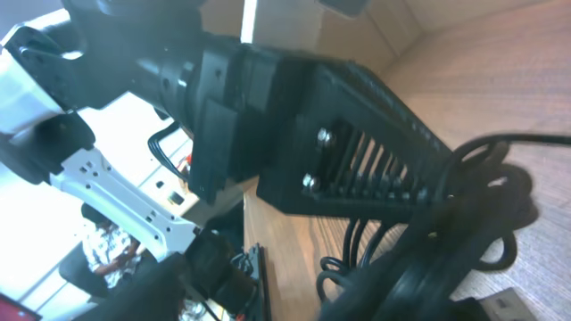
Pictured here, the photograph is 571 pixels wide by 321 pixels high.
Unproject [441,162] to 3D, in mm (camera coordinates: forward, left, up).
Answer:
(100, -55, -1)

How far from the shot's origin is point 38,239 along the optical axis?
2.286 meters

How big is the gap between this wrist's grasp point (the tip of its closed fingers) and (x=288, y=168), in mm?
40

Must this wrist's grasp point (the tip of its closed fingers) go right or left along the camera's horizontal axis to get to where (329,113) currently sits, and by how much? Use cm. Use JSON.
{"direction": "right", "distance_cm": 1.7}

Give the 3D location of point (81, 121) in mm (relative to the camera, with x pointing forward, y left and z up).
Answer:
(394, 276, 53)

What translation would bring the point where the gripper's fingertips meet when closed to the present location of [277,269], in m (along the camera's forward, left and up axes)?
(0.428, 0.008, -0.164)

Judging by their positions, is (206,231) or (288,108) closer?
(288,108)

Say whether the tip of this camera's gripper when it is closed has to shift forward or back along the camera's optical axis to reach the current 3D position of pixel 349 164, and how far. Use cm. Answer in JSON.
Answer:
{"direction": "forward", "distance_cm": 2.0}

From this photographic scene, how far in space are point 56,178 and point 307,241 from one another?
0.387m

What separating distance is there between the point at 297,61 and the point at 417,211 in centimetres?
7.1

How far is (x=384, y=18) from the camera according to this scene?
90.5 cm

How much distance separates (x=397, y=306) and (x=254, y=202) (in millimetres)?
796

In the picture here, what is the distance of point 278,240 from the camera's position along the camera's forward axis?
0.599 m

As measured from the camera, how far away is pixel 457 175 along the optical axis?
10.0 centimetres

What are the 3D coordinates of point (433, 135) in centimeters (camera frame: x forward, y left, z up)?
(11.3, -5.9, 0.9)

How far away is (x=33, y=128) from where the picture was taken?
0.353m

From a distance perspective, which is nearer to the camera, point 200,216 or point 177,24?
point 177,24

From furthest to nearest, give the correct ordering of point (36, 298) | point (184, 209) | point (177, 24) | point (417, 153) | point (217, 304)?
1. point (36, 298)
2. point (184, 209)
3. point (217, 304)
4. point (177, 24)
5. point (417, 153)

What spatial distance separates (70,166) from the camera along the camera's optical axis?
0.360 metres

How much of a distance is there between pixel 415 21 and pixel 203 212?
1.789 meters

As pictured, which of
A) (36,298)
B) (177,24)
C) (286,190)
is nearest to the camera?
(286,190)

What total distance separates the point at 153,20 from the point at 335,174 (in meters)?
0.128

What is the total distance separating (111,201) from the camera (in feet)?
1.232

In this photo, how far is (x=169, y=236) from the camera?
40.0 centimetres

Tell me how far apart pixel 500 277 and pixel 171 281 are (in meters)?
0.303

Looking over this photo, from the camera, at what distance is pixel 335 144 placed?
11.3 cm

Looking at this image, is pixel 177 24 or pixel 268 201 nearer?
pixel 268 201
